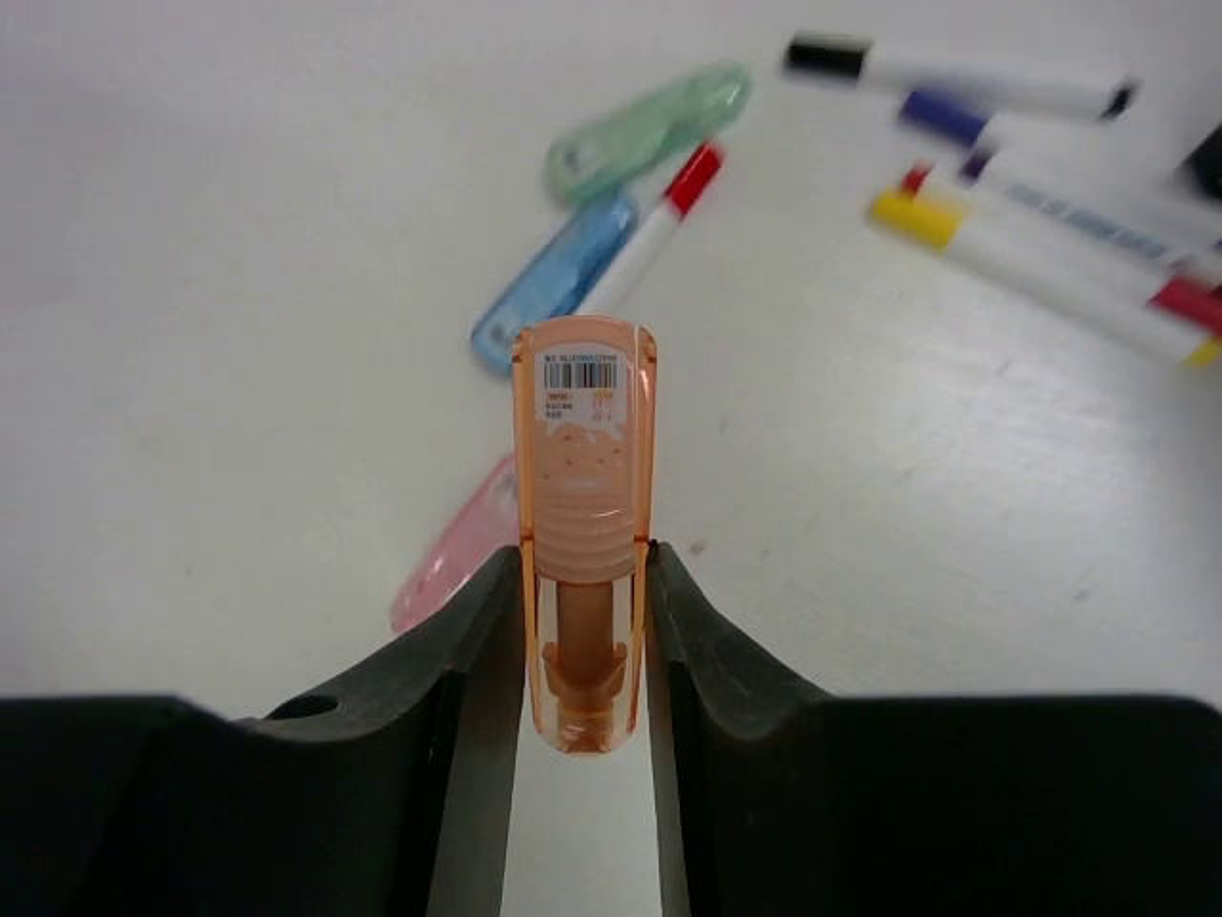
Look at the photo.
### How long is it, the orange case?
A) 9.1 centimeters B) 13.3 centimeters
A

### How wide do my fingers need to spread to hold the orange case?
2.7 centimeters

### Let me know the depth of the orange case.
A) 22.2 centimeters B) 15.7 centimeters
B

